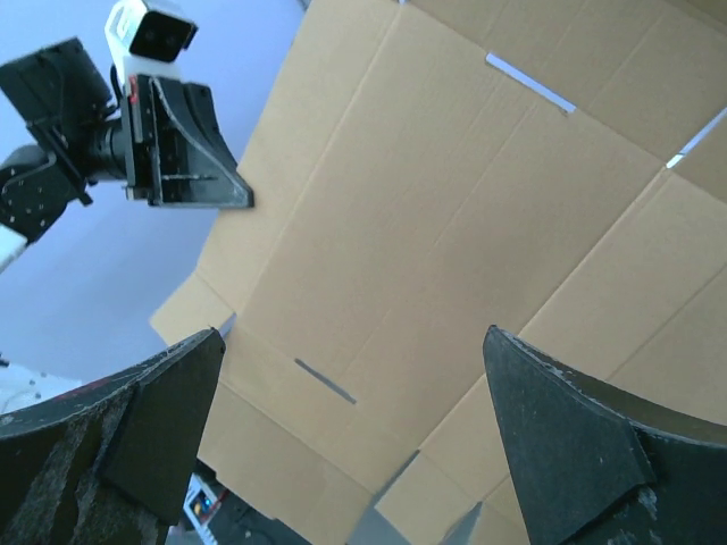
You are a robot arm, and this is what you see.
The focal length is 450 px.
please estimate depth for the spot at 10,191
[cm]
Answer:
36.8 cm
Could you check which is nearer to the camera, the spot at 584,308 or the spot at 484,517?
Answer:
the spot at 584,308
Find the depth of the spot at 228,338. [cm]
Answer:
36.9 cm
What distance separates the spot at 186,451 from the camera in cm?
Answer:
11.9 cm
What is the depth value of the spot at 119,519 in cm?
Answer:
8.6 cm
